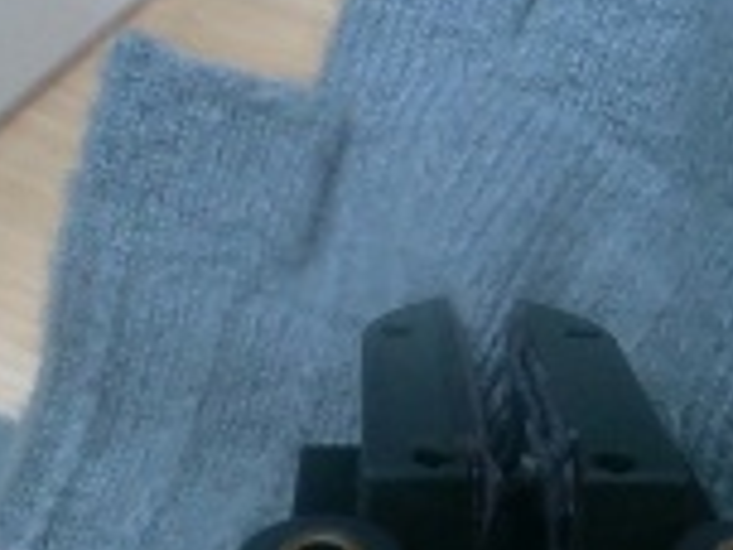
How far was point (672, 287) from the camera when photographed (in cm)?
10.2

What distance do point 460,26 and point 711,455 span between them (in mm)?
57

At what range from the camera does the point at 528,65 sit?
12.0 centimetres

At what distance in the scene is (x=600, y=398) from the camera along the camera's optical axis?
3.30 inches

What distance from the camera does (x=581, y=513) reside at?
0.07 meters

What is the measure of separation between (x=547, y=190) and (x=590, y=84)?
0.01 m

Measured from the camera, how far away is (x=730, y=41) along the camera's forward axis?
0.11 metres

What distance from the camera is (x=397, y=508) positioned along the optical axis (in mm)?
74

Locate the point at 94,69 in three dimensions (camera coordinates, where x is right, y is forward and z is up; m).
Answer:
(-0.110, 0.432, 0.082)

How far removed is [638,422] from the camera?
8.0cm

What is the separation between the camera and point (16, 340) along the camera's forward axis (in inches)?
13.10

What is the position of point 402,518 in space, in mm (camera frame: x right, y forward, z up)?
(3, 74, -17)

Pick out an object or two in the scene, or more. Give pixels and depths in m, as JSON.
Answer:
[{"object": "fabric", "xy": [605, 180], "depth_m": 0.110}]
